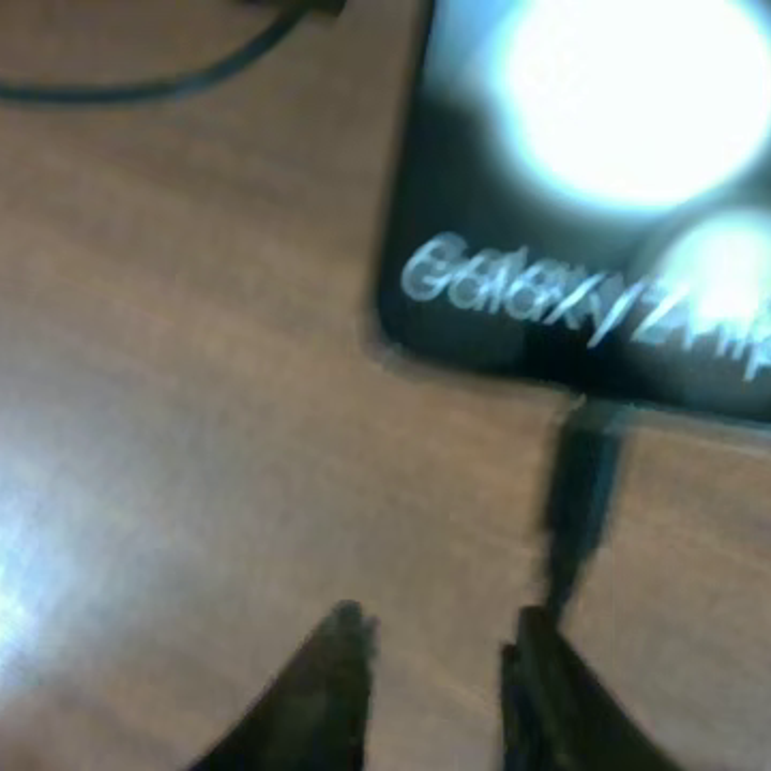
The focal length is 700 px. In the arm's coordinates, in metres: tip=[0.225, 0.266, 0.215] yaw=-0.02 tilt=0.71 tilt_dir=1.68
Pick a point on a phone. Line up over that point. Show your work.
Phone: pixel (667, 157)
Where the gripper would land: (500, 597)
Gap right in the picture: about 0.032 m
Gap up in the picture: about 0.062 m
Picture right, in the arm's axes = (cos(yaw), sin(yaw)) = (cos(-0.02), sin(-0.02)) = (1.000, -0.020)
Picture up, in the arm's axes = (-sin(yaw), cos(yaw)) = (0.020, 1.000)
Move = gap right * picture right + gap up * picture up = 0.032 * (1.000, -0.020) + 0.062 * (0.020, 1.000) = (0.033, 0.061) m
Goal = tip + move = (0.225, 0.266) + (0.033, 0.061) = (0.258, 0.327) m
Distance to move = sqrt(0.033^2 + 0.061^2) = 0.069 m
Lined up already (within 0.02 m)? 0.069 >= 0.02, so no
